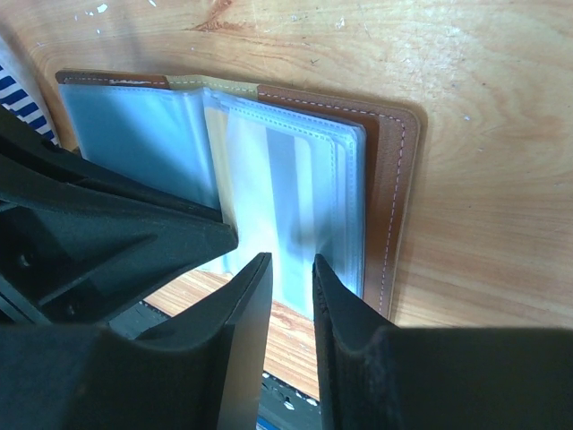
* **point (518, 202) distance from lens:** 0.102 meters.
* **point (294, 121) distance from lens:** 0.125 meters.
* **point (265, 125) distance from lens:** 0.134 meters.
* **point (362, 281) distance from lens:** 0.146 meters.
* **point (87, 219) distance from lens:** 0.147 meters.
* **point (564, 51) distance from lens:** 0.081 meters.
